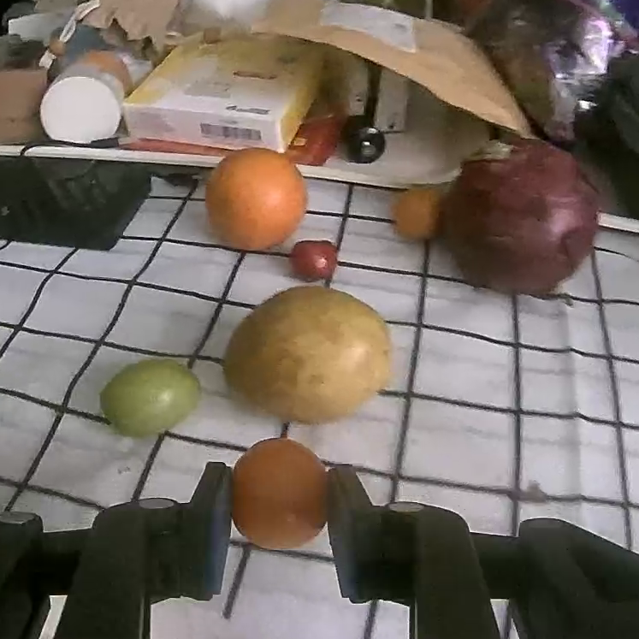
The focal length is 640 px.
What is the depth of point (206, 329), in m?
0.294
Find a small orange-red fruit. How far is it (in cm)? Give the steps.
Position in the image: (280, 492)
Edge pixels: (280, 435), (280, 549)
Size in the image = 549 - 435 = 114 px
Actual size ≈ 2.6 cm
Depth = focal length * actual size / size in the image = 640 * 2.6 / 114 = 14.6 cm
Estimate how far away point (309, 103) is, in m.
0.408
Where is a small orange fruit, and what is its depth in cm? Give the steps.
Position in the image: (416, 211)
Edge pixels: (410, 240), (420, 185)
Size in the image = sqrt((420 - 410)^2 + (240 - 185)^2) = 56 px
Actual size ≈ 3.0 cm
Depth = focal length * actual size / size in the image = 640 * 3.0 / 56 = 34.3 cm
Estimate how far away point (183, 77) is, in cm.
40.9
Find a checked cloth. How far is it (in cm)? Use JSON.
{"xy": [588, 412], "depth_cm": 25.0}
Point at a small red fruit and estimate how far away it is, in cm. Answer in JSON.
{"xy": [314, 260], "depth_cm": 30.8}
